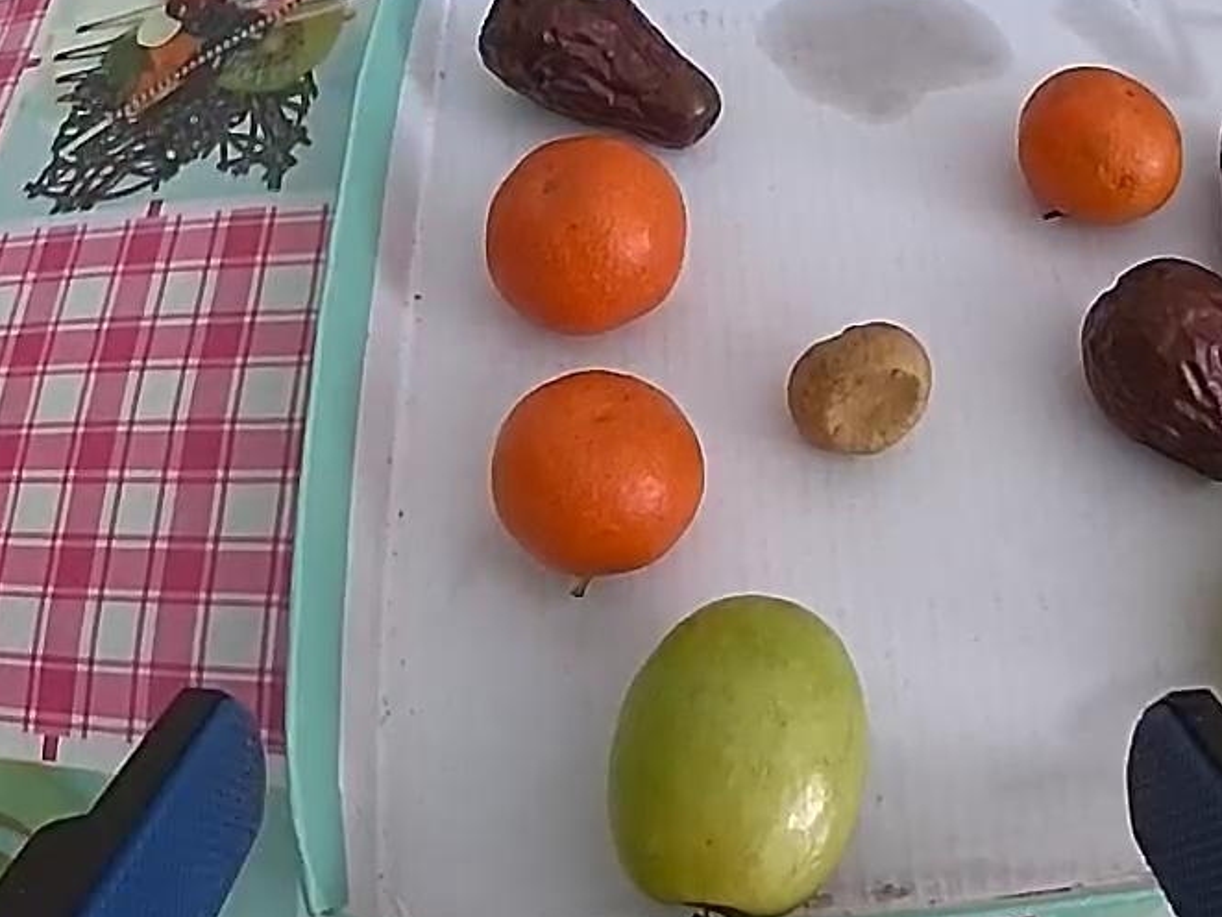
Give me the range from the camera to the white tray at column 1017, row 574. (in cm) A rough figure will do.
About 20 centimeters.
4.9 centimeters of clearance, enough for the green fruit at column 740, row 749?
Yes.
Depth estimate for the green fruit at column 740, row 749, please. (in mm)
Somewhere near 156 millimeters.
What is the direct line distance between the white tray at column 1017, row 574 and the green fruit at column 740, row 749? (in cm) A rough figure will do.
About 7 centimeters.
